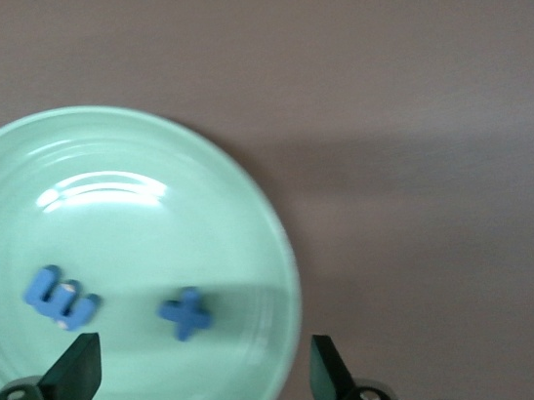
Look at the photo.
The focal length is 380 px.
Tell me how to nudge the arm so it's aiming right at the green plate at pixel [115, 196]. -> Left 5.1 cm, up 6.8 cm
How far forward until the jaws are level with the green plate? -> 4.6 cm
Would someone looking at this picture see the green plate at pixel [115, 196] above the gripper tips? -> Yes
